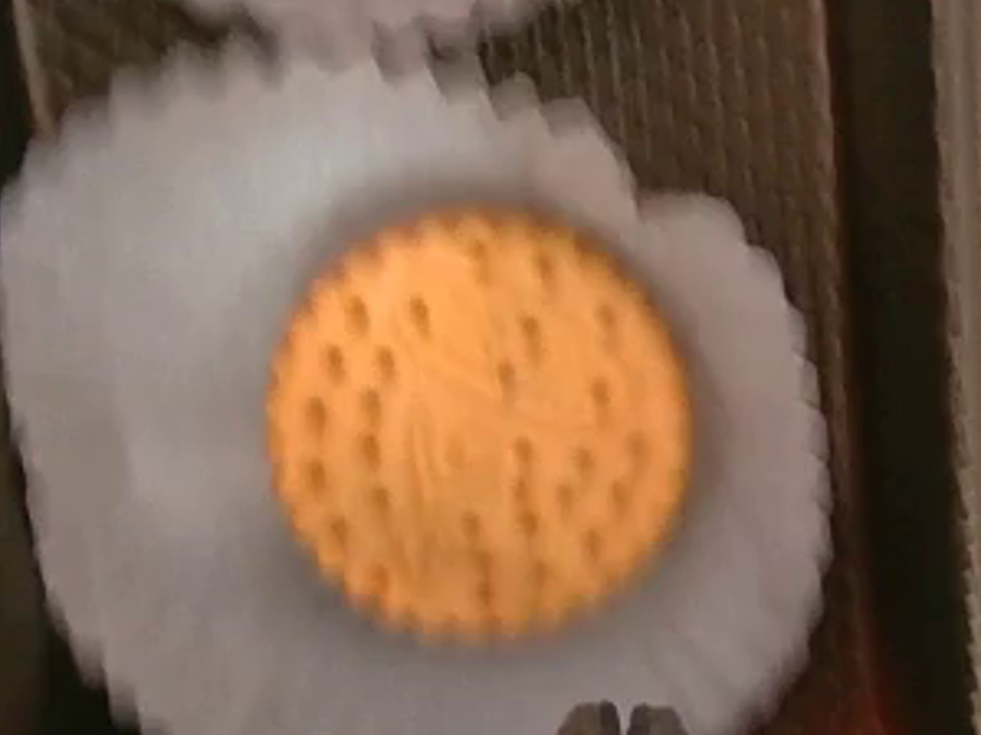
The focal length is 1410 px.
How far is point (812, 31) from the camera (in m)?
0.162
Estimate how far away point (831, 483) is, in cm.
16.8
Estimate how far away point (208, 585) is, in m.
0.159
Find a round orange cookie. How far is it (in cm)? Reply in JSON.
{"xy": [474, 388], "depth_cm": 15.8}
